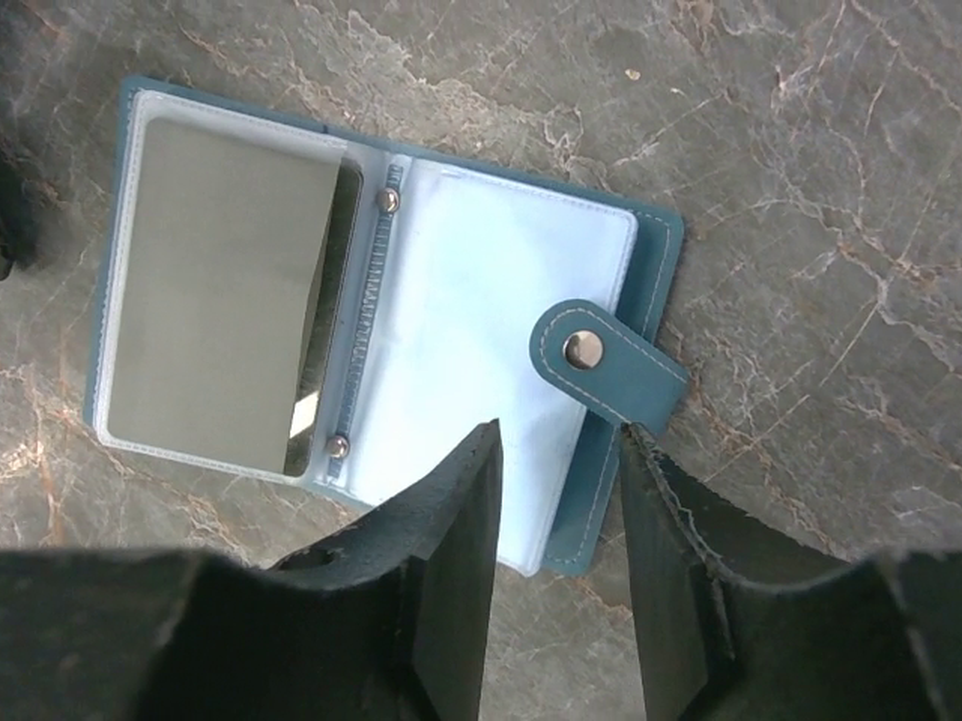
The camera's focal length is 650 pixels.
L/R offset to the wallet at pixel x=372, y=292 ... Left by 5 cm
end effector to the wallet at pixel x=372, y=292 axial ... 4 cm
